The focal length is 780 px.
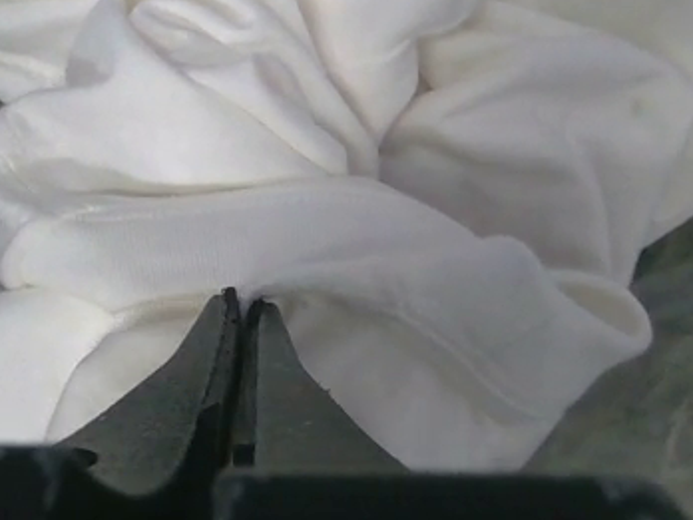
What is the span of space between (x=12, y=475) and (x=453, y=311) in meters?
0.129

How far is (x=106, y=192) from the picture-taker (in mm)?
169

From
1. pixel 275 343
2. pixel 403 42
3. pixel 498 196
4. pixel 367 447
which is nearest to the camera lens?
pixel 367 447

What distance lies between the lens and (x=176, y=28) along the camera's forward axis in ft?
0.572

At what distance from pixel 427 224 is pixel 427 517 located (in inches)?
5.09

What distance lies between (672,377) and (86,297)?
182mm

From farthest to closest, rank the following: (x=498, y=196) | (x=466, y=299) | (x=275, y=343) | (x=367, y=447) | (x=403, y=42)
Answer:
(x=498, y=196) > (x=403, y=42) > (x=466, y=299) > (x=275, y=343) > (x=367, y=447)

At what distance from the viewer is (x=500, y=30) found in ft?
0.636

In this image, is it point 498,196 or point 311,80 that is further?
point 498,196

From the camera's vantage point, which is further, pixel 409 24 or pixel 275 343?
pixel 409 24

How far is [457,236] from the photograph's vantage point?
0.160 meters

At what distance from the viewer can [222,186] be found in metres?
0.165

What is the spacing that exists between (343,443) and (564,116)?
136mm

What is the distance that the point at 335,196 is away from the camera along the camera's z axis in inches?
6.31

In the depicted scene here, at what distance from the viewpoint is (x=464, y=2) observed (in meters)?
0.175

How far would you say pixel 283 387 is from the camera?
10.0cm

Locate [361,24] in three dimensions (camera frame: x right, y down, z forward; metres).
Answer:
(0.003, -0.055, 0.179)

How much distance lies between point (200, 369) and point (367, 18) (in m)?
0.105

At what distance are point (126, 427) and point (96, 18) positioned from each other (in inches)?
4.77

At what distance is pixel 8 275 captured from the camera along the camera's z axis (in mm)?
175

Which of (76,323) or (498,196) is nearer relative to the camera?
(76,323)

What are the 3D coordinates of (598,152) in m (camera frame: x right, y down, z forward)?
(0.062, -0.027, 0.198)

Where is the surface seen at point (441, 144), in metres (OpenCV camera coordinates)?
(0.024, -0.029, 0.200)
